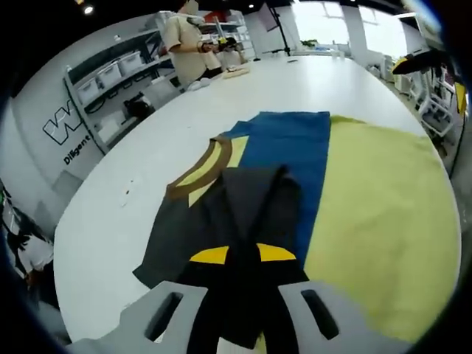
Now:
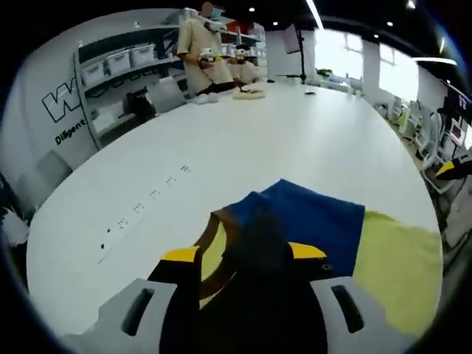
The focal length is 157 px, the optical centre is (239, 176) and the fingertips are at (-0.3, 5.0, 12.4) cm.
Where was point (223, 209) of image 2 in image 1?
[219, 135]
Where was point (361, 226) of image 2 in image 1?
[327, 124]
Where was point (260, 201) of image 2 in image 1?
[244, 125]
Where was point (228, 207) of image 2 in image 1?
[222, 134]
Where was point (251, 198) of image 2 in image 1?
[238, 125]
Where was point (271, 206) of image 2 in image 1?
[253, 125]
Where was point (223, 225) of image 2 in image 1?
[218, 143]
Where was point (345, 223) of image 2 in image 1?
[313, 124]
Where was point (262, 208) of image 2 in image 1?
[246, 128]
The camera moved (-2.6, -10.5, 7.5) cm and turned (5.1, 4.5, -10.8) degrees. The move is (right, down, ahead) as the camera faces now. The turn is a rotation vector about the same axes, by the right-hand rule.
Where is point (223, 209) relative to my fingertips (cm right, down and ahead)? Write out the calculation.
Same point in image 1: (219, 135)
Lens distortion: small
Corrected for the turn = (219, 135) rotated by (-5.1, -4.5, 10.8) degrees = (214, 145)
Shift in y = 145 - 209 = -64 px
Pixels from centre = 145 - 176 = -31 px
Depth = (focal length · move down - pixels from centre · move ahead) / shift = (157 · (-10.5) - (-31) · 7.5) / (-64) = (-1648.5 - (-232.5)) / (-64) = -1416 / (-64) = 22.1 cm
Right of the camera = (x - centre x) · depth / focal length = (223 - 239) · 22.1 / 157 = -2.3 cm
Down from the camera = (y - centre y) · depth / focal length = (209 - 176) · 22.1 / 157 = 4.6 cm
From the fingertips = (right, down, depth) - fingertips = (-2.3, 4.6, 22.1) - (-0.3, 5.0, 12.4) = (-2.0, -0.4, 9.7) cm
Would closing now pinch that exact spot? no
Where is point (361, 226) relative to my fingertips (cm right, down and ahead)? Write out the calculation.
Same point in image 1: (327, 124)
Lens distortion: too large to triangulate
Estimated depth ≈ 15.8 cm
Right of the camera ≈ 16.6 cm
Down from the camera ≈ 6.7 cm
From the fingertips = (right, down, depth) - fingertips = (16.6, 6.7, 15.8) - (-0.3, 5.0, 12.4) = (16.9, 1.7, 3.4) cm
Would closing now pinch that exact spot? no
